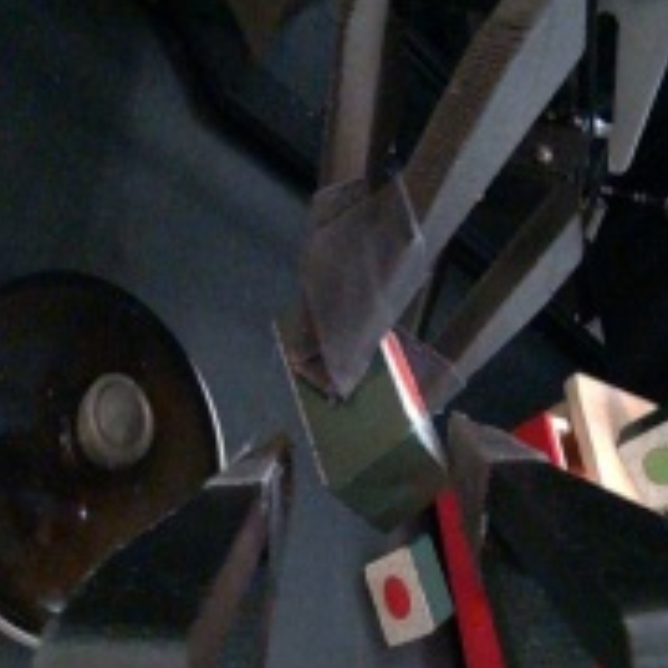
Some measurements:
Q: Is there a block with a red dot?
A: Yes, near the bottom.
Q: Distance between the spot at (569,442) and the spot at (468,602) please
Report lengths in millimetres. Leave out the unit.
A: 96
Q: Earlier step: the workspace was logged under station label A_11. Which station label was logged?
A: Station label A_11
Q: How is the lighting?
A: The scene is dimly lit.
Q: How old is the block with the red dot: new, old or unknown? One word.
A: Unknown
